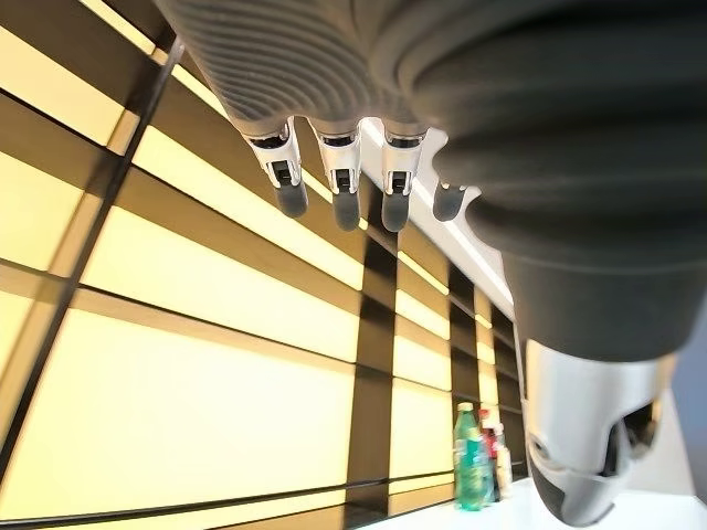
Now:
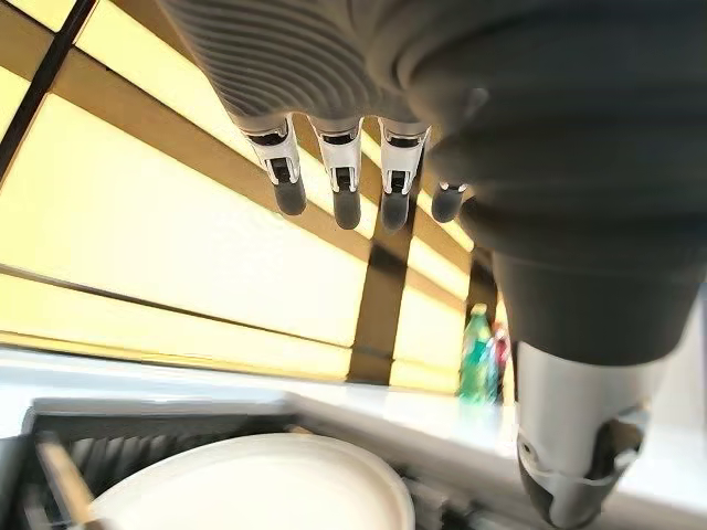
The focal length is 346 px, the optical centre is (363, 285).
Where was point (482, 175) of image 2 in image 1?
on the gripper
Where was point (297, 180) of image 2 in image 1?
on the gripper
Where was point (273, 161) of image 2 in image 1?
on the gripper
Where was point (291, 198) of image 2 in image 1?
on the gripper
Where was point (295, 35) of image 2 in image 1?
on the gripper
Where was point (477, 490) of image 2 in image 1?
out of view
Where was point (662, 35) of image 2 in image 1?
on the gripper
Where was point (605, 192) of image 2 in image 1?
on the gripper
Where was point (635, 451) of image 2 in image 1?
on the gripper
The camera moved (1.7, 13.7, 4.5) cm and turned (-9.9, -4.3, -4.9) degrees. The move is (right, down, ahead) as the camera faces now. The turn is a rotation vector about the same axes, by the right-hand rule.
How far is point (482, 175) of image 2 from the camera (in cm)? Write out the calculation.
In image 1: it moves with the camera, so can't triangulate
Depth ≈ 5.8 cm
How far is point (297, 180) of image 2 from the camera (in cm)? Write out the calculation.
In image 1: it moves with the camera, so can't triangulate
Depth ≈ 14.5 cm
